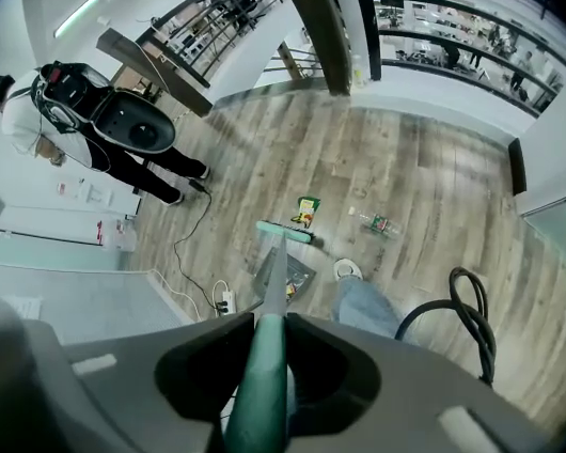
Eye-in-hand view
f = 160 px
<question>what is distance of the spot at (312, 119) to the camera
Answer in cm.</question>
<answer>roughly 97.7 cm</answer>
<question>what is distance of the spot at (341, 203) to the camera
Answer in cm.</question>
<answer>roughly 81.5 cm</answer>
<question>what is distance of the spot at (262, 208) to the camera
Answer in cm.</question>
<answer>roughly 100.6 cm</answer>
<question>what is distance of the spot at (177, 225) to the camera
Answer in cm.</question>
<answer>roughly 138.1 cm</answer>
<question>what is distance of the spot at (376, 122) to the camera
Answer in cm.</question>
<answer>roughly 79.9 cm</answer>
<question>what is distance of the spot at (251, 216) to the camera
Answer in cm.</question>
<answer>roughly 103.1 cm</answer>
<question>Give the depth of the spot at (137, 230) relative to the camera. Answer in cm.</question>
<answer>roughly 188.1 cm</answer>
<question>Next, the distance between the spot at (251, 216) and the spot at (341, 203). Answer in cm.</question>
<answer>roughly 54.9 cm</answer>
